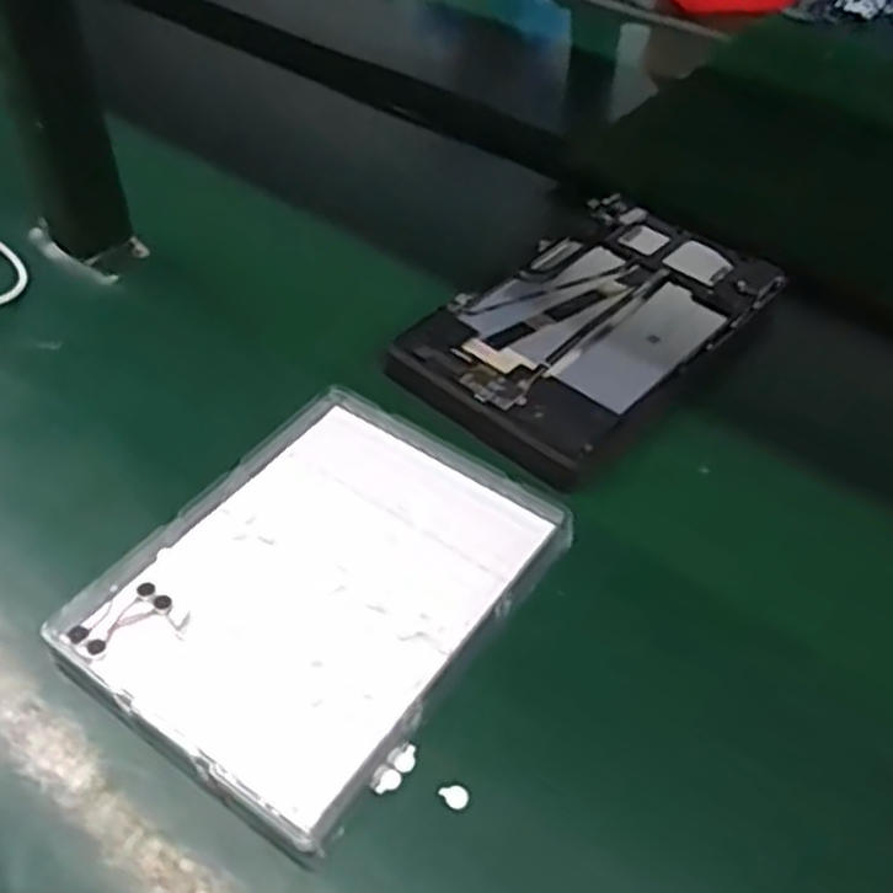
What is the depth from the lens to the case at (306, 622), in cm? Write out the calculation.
Opposite edges: (433, 436), (171, 760)
Physical span across the line of sight ≈ 20.8 cm
Span in pixels = √((433 - 171)² + (760 - 436)²) = 417 px
Focal length ≈ 910 px
Distance = focal length · physical span / span in pixels = 910 · 20.8 / 417 = 45.4 cm
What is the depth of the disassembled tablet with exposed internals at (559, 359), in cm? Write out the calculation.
Opposite edges: (384, 369), (784, 278)
Physical span across the line of sight ≈ 26.9 cm
Span in pixels = √((784 - 384)² + (369 - 278)²) = 410 px
Distance = focal length · physical span / span in pixels = 910 · 26.9 / 410 = 59.7 cm
